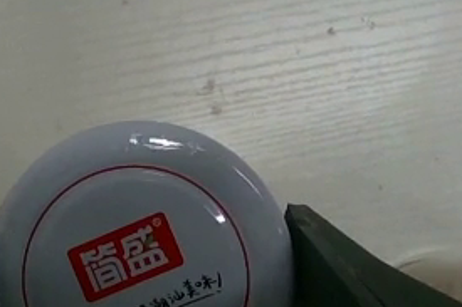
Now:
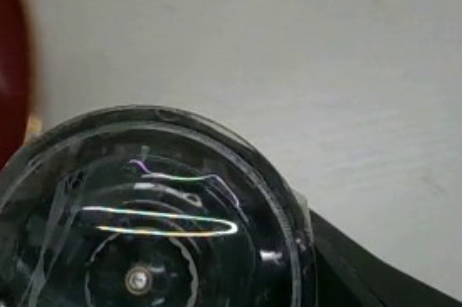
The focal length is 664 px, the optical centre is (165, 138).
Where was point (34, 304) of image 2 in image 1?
moved
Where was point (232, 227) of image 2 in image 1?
moved
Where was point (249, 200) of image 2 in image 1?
moved
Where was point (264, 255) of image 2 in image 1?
moved
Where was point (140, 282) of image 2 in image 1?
out of view
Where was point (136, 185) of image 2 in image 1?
moved
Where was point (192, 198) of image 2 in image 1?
moved
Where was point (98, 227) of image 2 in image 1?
moved
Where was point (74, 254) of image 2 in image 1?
moved
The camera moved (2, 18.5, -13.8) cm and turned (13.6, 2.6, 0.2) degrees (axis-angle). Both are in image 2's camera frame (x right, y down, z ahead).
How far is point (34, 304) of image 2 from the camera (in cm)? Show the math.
In image 1: it moved, so can't triangulate
Estimated depth ≈ 10.8 cm
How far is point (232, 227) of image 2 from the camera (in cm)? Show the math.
In image 1: it moved, so can't triangulate
Estimated depth ≈ 11.2 cm
